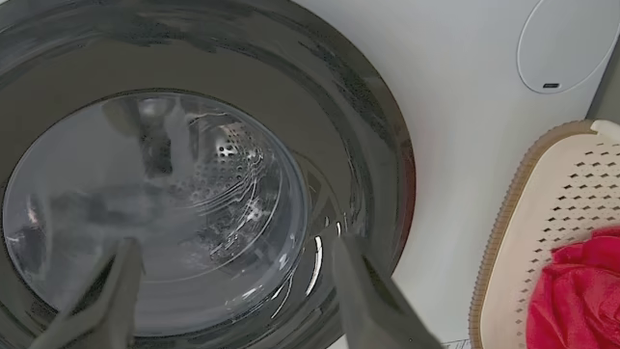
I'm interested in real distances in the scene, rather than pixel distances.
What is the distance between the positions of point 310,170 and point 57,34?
26.0 cm

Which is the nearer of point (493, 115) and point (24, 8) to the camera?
point (24, 8)

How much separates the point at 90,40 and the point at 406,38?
290mm

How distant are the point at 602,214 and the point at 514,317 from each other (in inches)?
5.39

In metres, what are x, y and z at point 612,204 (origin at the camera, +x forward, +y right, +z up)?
(0.512, 0.293, -0.031)

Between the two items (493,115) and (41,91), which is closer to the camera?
(41,91)

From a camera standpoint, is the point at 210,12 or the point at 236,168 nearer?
the point at 210,12

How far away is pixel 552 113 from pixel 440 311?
284 millimetres

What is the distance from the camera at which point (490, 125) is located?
21.88 inches

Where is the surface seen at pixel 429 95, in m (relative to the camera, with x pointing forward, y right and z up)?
(0.518, 0.119, 0.079)

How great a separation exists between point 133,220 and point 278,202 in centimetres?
16.6

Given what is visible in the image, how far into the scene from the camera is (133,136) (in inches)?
18.51

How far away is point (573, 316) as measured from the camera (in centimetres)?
48.7

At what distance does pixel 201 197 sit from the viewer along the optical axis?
52.9 centimetres

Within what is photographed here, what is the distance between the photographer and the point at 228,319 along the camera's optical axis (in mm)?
586

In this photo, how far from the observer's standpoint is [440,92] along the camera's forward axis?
0.520 m

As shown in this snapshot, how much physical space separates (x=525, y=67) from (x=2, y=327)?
0.622 metres

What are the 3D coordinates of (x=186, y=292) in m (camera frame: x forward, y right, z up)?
(0.579, -0.155, -0.149)

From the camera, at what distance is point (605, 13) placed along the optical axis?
0.542 m

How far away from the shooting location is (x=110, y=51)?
368 millimetres

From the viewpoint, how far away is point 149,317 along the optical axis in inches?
22.42
